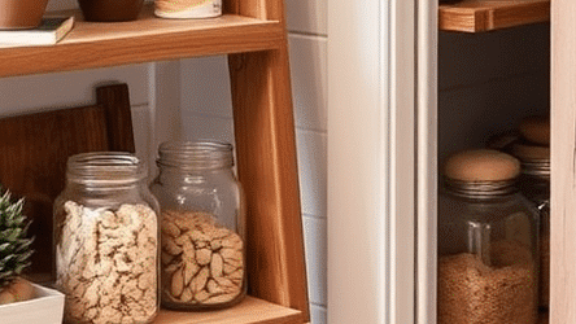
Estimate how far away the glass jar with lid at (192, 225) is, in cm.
240.0
